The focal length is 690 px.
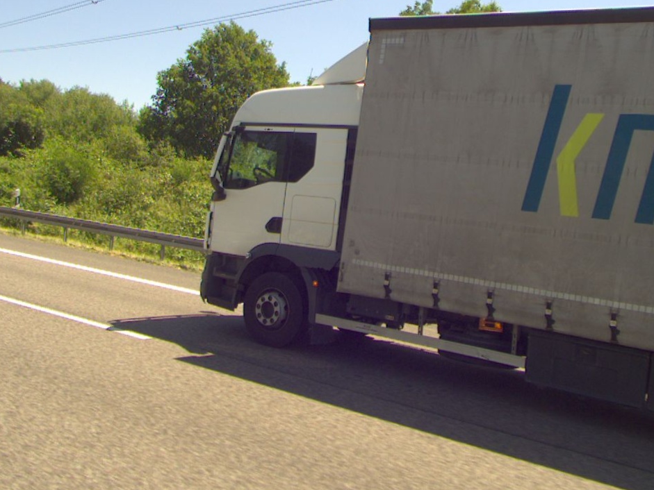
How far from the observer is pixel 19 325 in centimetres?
766

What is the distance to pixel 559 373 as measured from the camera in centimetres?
644

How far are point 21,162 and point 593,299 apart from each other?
31553 mm

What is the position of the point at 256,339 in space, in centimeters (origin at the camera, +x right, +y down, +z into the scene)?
(-88, 114, 869)

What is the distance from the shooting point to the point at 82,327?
7905 mm

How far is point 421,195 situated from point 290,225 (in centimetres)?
177

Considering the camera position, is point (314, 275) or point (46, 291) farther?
point (46, 291)

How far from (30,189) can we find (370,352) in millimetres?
24605

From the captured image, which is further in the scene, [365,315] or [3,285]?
[3,285]

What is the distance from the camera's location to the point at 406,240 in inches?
282

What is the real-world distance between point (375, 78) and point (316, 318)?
2771 mm

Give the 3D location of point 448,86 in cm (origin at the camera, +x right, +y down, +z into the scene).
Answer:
(125, -157, 696)

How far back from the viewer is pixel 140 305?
1020 centimetres

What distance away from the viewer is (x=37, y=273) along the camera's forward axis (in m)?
12.4

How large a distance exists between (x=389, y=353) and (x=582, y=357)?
224 centimetres

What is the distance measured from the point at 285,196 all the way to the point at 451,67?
8.00 ft

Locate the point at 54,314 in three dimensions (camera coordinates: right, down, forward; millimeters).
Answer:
(-3379, 834, 8594)

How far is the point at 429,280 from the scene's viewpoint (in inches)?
276

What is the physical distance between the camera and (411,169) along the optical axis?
7.31 metres

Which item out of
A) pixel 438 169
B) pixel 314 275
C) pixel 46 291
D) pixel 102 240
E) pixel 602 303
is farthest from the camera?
pixel 102 240

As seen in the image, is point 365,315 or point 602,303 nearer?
point 602,303

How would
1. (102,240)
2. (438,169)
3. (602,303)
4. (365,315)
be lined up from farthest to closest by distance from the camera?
(102,240)
(365,315)
(438,169)
(602,303)

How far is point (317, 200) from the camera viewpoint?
313 inches
